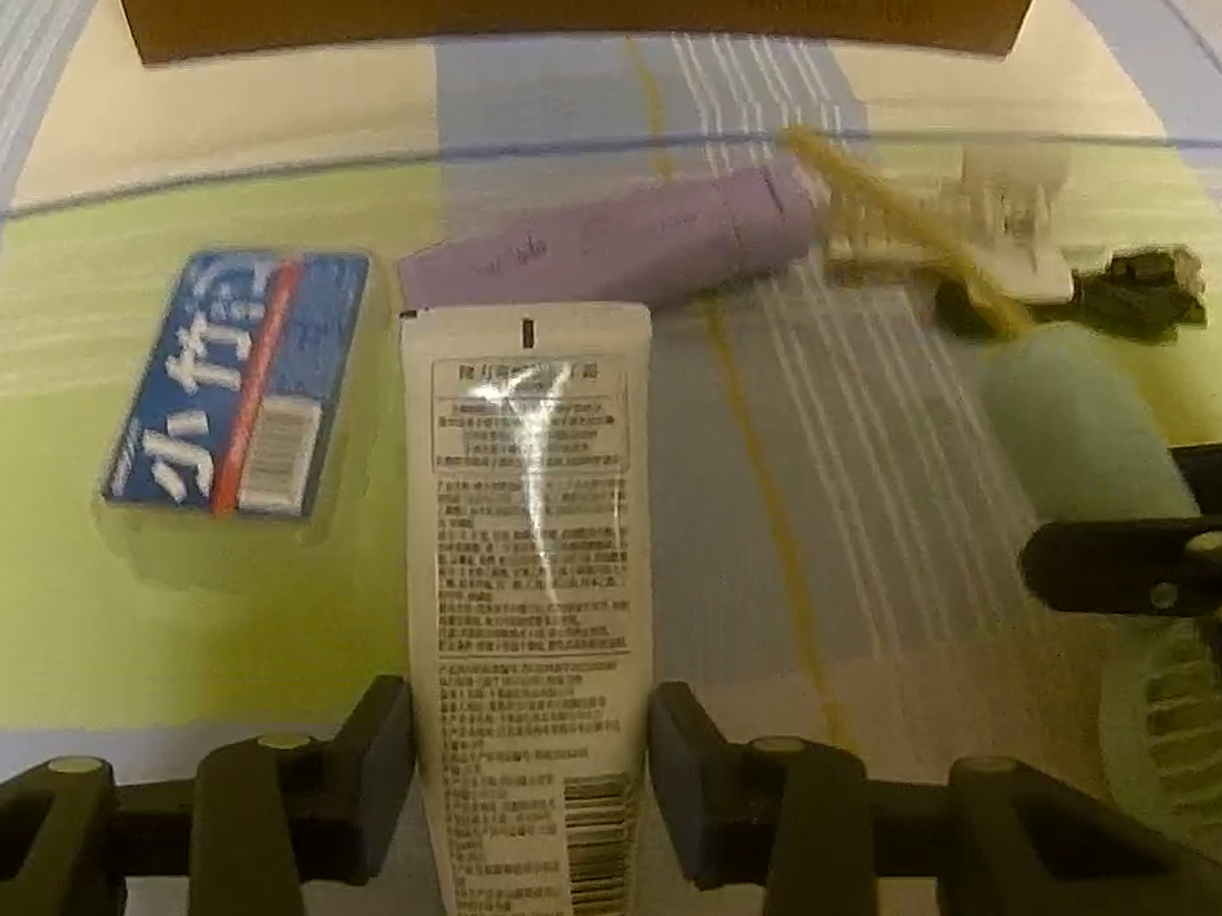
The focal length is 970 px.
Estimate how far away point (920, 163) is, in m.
0.298
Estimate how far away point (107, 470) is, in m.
0.196
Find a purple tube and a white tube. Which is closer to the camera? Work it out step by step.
Purple tube: pixel (650, 246), depth ~ 25.2 cm
White tube: pixel (528, 403), depth ~ 16.3 cm
Depths: 16.3 < 25.2
Closer to the camera: white tube
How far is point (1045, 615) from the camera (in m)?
0.214
